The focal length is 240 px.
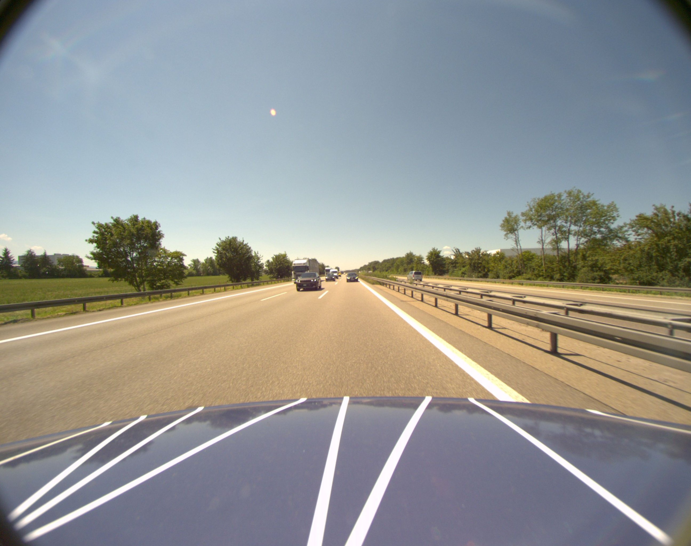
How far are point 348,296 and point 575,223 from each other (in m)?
31.8

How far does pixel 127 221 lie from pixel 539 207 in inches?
1753

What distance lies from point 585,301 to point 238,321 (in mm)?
18890

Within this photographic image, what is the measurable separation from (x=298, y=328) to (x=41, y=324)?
427 inches

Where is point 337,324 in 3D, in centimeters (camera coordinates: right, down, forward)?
(-31, 154, 771)

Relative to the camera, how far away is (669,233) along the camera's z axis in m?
19.5

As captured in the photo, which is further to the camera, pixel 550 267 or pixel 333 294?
pixel 550 267

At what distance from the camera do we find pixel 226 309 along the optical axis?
12029 millimetres

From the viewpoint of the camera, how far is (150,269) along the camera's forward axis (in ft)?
82.1

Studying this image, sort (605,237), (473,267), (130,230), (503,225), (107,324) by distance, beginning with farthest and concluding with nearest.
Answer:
(473,267), (503,225), (605,237), (130,230), (107,324)

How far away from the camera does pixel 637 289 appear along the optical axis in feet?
62.2

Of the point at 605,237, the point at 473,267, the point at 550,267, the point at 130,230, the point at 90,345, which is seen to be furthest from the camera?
the point at 473,267

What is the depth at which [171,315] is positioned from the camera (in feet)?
35.2

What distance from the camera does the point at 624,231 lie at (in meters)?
26.3

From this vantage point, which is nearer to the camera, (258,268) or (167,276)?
(167,276)

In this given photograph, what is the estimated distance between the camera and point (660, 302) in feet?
47.6

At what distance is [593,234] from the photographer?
28570 mm

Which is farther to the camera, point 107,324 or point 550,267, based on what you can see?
point 550,267

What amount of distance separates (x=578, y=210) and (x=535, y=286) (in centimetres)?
1003

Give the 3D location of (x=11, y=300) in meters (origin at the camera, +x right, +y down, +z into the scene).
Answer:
(-39.20, 2.91, 28.34)

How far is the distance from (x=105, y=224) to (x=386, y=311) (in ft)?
82.6

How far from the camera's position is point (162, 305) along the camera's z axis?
49.2 ft

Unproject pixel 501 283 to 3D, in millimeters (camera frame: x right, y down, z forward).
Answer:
(22321, 1180, 35010)
